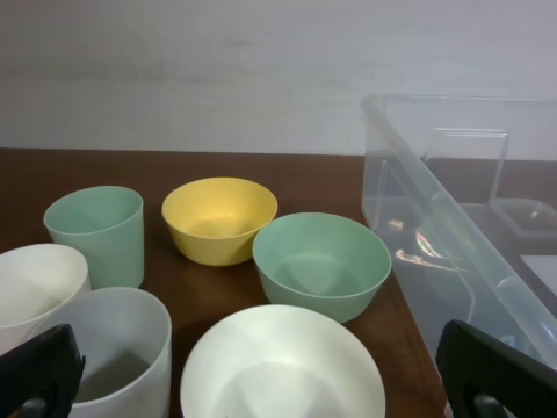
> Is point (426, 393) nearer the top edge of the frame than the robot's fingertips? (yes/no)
no
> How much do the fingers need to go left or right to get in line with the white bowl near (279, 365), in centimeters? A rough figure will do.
1 centimeter to the right
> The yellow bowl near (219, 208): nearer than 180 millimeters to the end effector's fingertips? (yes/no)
no
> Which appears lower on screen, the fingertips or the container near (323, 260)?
the fingertips
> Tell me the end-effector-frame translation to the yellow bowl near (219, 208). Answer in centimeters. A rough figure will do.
5 centimeters to the left, then 12 centimeters down, then 33 centimeters forward
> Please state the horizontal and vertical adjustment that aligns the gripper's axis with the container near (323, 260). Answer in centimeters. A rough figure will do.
6 centimeters to the right, then 14 centimeters down
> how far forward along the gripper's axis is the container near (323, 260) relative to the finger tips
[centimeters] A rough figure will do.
roughly 25 centimeters
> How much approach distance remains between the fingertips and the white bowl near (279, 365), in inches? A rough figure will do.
roughly 5 inches
